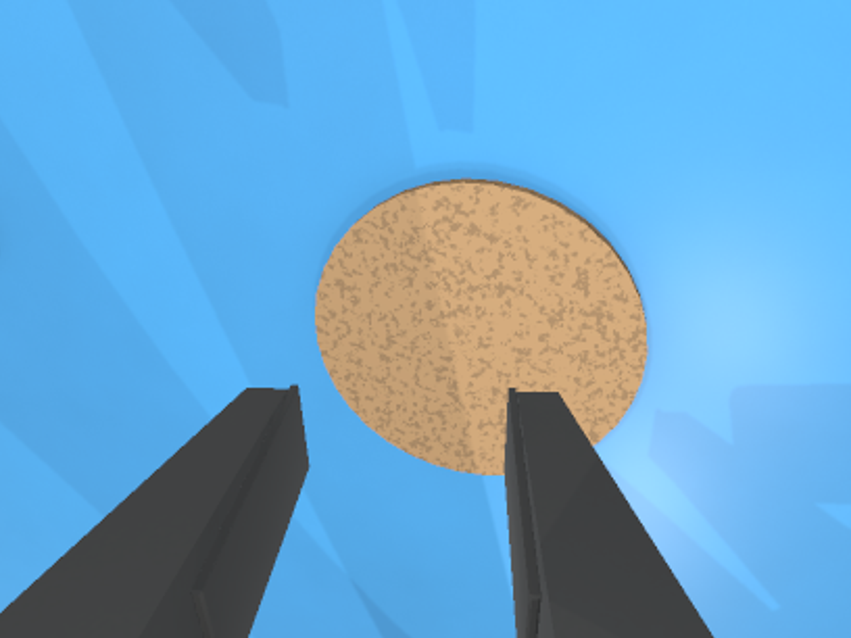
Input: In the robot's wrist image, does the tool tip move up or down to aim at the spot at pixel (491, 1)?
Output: Go up to aim at the spot at pixel (491, 1).
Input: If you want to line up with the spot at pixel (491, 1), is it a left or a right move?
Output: The spot at pixel (491, 1)? right.
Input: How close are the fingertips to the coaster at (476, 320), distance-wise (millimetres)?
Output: Roughly 73 mm.
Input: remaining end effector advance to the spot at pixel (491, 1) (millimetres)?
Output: I'd say 70 mm.
